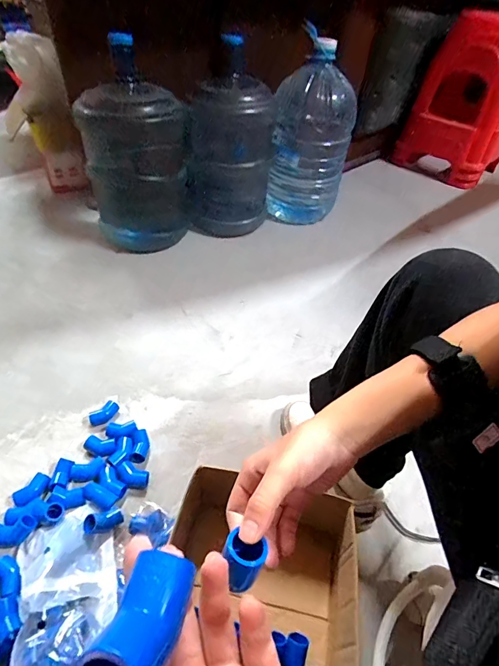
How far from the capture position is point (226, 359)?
0.87 m

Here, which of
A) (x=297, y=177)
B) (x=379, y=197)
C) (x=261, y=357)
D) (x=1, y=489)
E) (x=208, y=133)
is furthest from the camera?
(x=379, y=197)

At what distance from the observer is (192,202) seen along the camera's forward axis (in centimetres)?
111.4

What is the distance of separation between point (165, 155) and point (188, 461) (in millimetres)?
755

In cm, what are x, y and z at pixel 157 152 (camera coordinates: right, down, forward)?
(-23.3, -45.8, 98.1)

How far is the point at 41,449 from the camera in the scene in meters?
0.68

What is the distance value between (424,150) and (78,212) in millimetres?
1348

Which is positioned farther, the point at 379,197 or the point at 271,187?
the point at 379,197

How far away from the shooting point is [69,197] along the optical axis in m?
1.25

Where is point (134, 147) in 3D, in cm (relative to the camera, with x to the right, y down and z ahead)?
(-28.7, -46.0, 95.9)

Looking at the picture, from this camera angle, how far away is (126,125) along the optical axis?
92.4 cm

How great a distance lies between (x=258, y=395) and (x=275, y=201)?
0.71m

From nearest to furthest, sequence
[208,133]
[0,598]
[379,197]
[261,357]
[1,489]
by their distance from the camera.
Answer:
[0,598] < [1,489] < [261,357] < [208,133] < [379,197]

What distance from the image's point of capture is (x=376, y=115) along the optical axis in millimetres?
1389

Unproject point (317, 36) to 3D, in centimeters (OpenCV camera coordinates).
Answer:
(15.4, -67.1, 87.7)

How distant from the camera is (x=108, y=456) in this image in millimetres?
660

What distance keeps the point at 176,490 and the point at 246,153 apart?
857 millimetres

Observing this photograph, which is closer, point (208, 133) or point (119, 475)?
point (119, 475)

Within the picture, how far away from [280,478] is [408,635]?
41.8 cm

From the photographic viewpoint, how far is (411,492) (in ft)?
2.04

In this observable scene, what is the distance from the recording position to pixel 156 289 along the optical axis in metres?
1.01

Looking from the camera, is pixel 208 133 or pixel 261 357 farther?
pixel 208 133

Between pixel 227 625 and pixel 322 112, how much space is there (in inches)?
44.57
